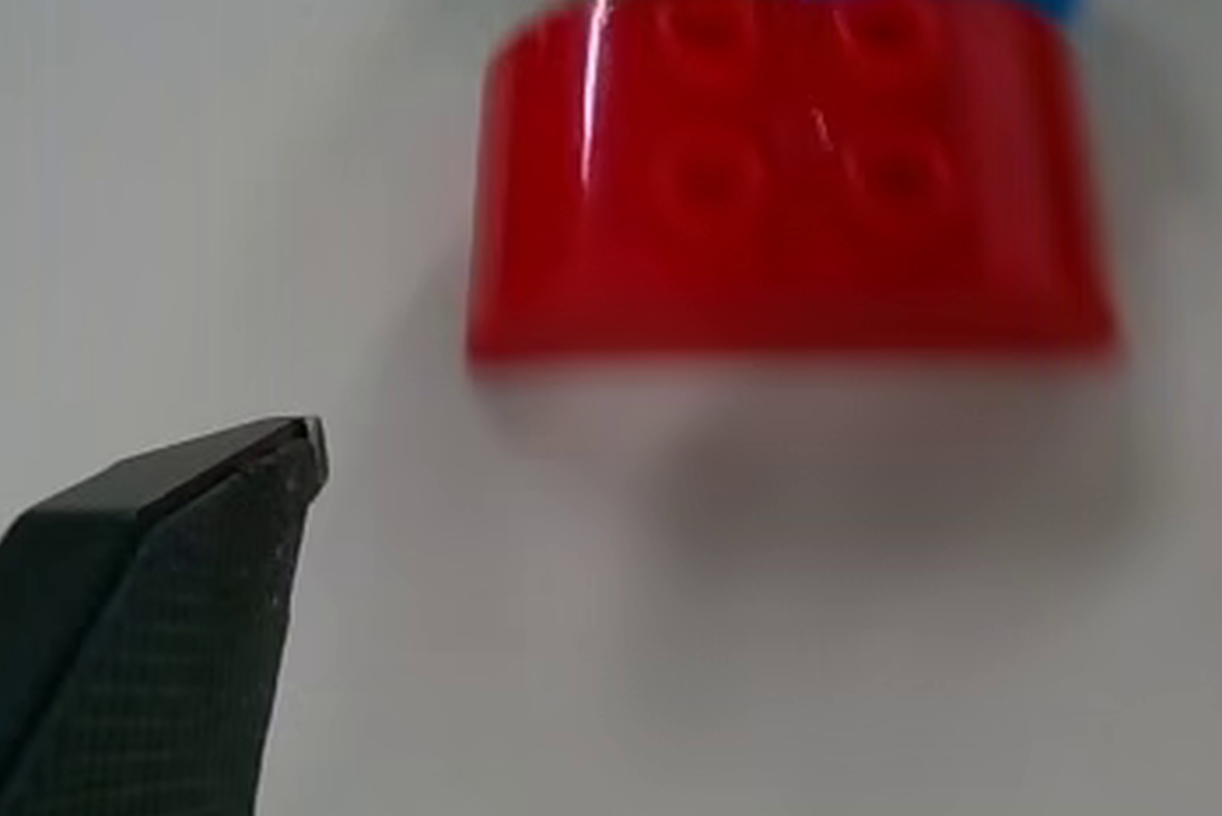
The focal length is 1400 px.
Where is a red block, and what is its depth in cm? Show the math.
Location: (726, 169)
Endpoints: (482, 173), (1088, 165)
Apparent size = sqrt((1088 - 482)^2 + (173 - 165)^2) = 606 px
Actual size ≈ 5.9 cm
Depth = focal length * actual size / apparent size = 1400 * 5.9 / 606 = 13.6 cm
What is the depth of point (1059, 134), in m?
0.136
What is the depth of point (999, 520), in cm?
13.3
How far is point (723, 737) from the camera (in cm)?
12.4
